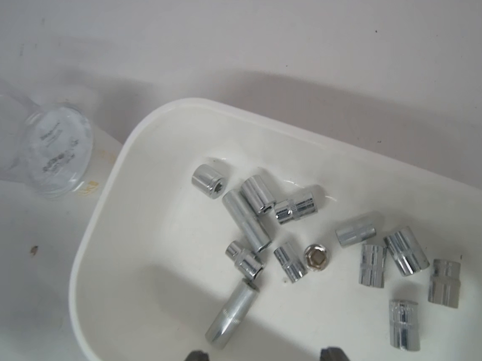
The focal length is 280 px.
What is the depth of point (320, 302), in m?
0.194
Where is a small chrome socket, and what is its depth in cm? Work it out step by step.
Pixel: (243, 257)
Edge pixels: (229, 244), (258, 274)
Size in the image = sqrt((258 - 229)^2 + (274 - 244)^2) = 42 px
Real size ≈ 2.9 cm
Depth = focal length * real size / size in the image = 280 * 2.9 / 42 = 19.3 cm
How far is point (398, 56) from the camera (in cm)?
21.0
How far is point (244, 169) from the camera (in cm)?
22.5
